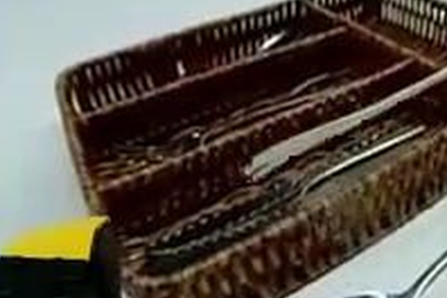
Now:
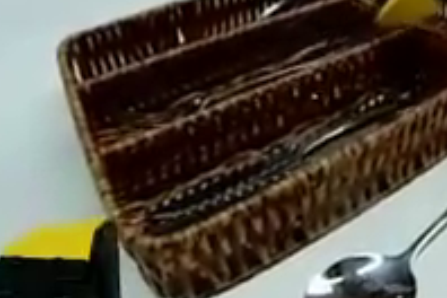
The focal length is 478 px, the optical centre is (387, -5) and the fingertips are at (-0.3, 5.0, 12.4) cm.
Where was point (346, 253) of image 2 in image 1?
[348, 293]
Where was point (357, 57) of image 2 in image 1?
[358, 91]
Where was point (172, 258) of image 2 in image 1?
[170, 297]
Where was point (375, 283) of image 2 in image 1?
out of view
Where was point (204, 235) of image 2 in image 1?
[202, 276]
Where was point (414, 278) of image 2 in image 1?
out of view
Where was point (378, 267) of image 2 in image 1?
out of view
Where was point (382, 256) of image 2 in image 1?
[385, 294]
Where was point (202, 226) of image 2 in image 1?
[199, 267]
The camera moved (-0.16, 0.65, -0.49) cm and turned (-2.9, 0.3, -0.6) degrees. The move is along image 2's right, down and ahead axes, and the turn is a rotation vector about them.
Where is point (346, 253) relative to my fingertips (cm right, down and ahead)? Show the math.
Same point in image 1: (348, 293)
Lens distortion: too large to triangulate
Depth ≈ 22.7 cm
Right of the camera ≈ -2.2 cm
Down from the camera ≈ 13.8 cm
Offset = (right, down, depth) - fingertips = (-2.2, 13.8, 22.7) - (-0.3, 5.0, 12.4) = (-1.9, 8.8, 10.3) cm
Between the fingers? no
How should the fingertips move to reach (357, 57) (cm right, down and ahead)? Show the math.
Same point in image 1: (358, 91)
Lens distortion: small
Corrected for the turn = (358, 91) rotated by (2.9, -0.3, 0.6) degrees = (355, 66)
Shift in y = 66 - 57 = 9 px, too small to triangulate
Depth ≈ 34.5 cm
Right of the camera = (x - centre x) · depth / focal length = (357 - 387) · 34.5 / 478 = -2.2 cm
Down from the camera = (y - centre y) · depth / focal length = (57 - (-5)) · 34.5 / 478 = 4.5 cm
Offset = (right, down, depth) - fingertips = (-2.2, 4.5, 34.5) - (-0.3, 5.0, 12.4) = (-1.9, -0.5, 22.1) cm
Between the fingers? no
